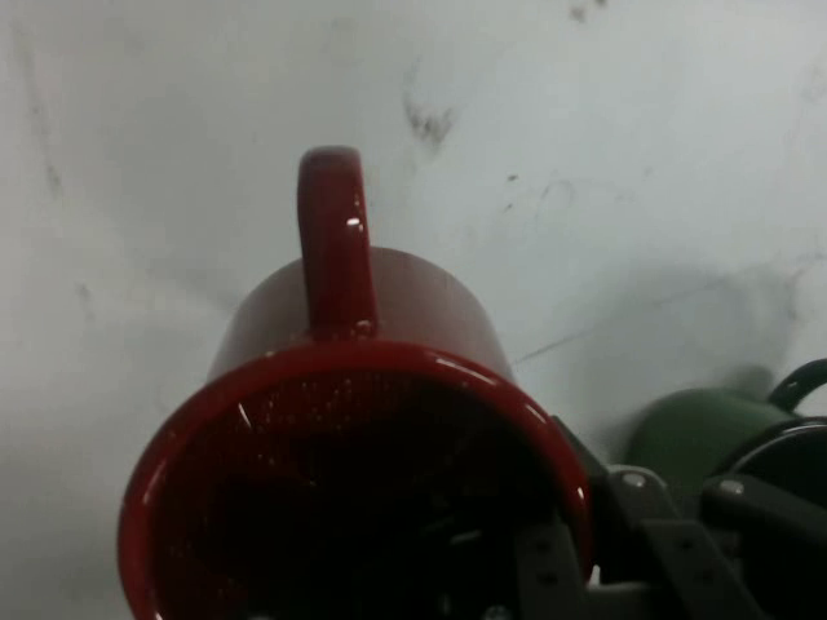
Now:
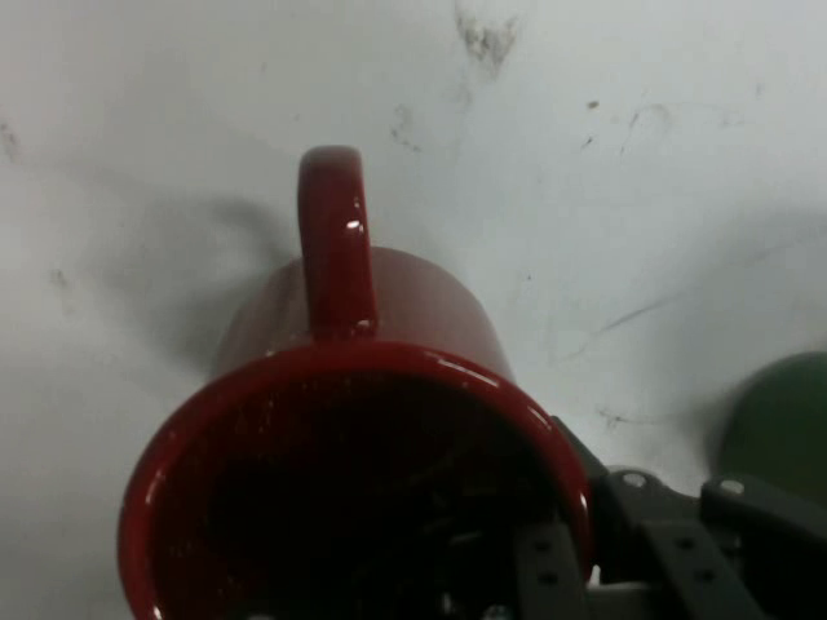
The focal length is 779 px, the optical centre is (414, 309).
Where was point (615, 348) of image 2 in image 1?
[533, 375]
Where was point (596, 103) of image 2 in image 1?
[515, 177]
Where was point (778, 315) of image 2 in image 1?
[669, 355]
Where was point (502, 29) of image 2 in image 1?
[441, 116]
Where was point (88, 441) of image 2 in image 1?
[95, 428]
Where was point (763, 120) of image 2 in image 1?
[650, 196]
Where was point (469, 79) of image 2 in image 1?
[415, 154]
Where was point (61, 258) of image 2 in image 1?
[87, 278]
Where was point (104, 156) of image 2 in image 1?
[127, 200]
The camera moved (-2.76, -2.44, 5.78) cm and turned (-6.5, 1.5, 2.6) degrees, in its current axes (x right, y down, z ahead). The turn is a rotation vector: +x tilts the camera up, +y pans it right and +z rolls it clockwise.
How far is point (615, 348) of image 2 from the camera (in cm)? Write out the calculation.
Same point in image 1: (533, 375)
Lens distortion: small
With the camera's turn undone = (533, 375) rotated by (6.5, -1.5, -2.6) degrees = (513, 281)
Disparity in x = 513 - 615 = -102 px
Pixels from centre = 513 - 414 = 99 px
Depth = (focal length * move right - pixels from centre * move ahead) / disparity = (779 * (-2.76) - 99 * 5.78) / (-102) = (-2150.04 - 572.22) / (-102) = -2722.26 / (-102) = 26.7 cm
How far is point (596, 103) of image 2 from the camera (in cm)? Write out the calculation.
Same point in image 1: (515, 177)
Lens distortion: small
With the camera's turn undone = (515, 177) rotated by (6.5, -1.5, -2.6) degrees = (488, 80)
Disparity in x = 488 - 596 = -108 px
Pixels from centre = 488 - 414 = 74 px
Depth = (focal length * move right - pixels from centre * move ahead) / disparity = (779 * (-2.76) - 74 * 5.78) / (-108) = (-2150.04 - 427.72) / (-108) = -2577.76 / (-108) = 23.9 cm
